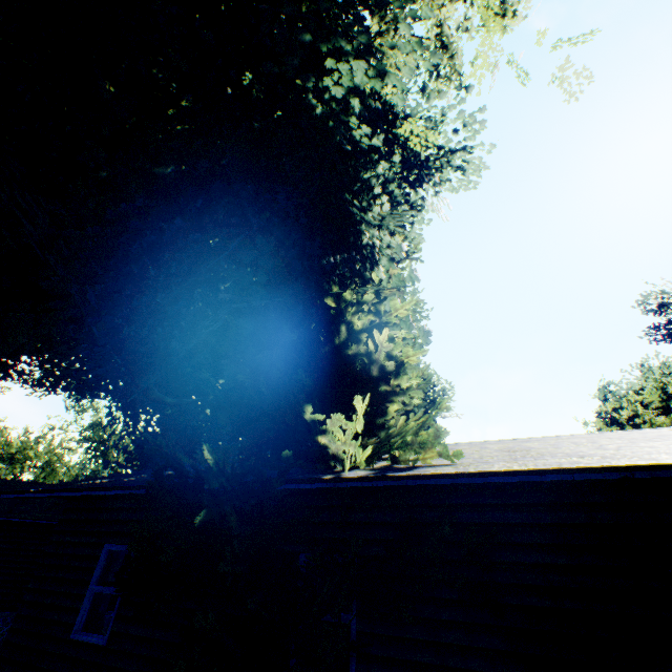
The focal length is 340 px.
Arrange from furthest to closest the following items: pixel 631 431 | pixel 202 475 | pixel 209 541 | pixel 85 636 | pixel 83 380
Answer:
pixel 83 380 > pixel 631 431 > pixel 85 636 > pixel 202 475 > pixel 209 541

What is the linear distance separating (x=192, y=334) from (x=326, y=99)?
527 cm

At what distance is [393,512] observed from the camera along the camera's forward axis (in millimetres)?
5543

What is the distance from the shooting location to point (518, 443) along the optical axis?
8094mm

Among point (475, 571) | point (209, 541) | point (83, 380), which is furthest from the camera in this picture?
point (83, 380)

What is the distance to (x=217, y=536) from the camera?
17.6 ft

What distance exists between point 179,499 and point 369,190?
761 centimetres

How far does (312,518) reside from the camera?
5.95m

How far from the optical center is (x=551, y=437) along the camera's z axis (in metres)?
9.27

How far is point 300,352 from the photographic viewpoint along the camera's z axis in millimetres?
7684

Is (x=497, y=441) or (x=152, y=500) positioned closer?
(x=152, y=500)

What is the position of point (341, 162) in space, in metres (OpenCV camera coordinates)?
(0.13, -3.94, 7.62)

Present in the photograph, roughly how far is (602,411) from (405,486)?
4760 centimetres

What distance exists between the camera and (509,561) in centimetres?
463

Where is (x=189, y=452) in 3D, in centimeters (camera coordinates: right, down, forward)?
(-799, 633, 1833)

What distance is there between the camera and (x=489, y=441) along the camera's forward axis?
9938mm

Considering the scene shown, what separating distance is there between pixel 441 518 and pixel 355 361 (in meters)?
3.29

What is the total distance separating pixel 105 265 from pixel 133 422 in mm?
5734

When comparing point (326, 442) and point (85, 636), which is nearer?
point (326, 442)

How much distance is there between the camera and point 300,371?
668 cm

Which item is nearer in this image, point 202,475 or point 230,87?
point 202,475

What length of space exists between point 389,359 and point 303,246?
3382mm

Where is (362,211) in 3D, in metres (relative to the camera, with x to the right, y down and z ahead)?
(0.64, -2.99, 8.09)
